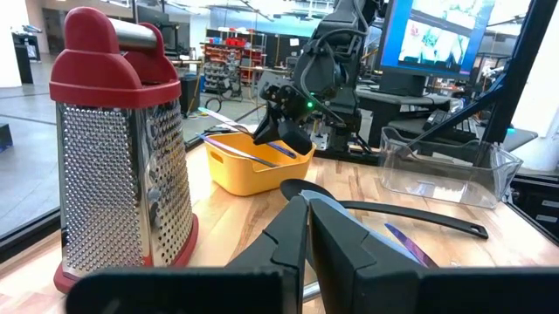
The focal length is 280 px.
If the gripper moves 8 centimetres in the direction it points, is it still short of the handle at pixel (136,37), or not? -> Yes.
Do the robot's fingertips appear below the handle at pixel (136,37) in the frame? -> Yes.
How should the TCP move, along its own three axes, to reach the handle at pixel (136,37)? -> 14.9 centimetres to the left, 7.3 centimetres up, 19.3 centimetres forward.
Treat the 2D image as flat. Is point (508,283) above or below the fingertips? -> Below.
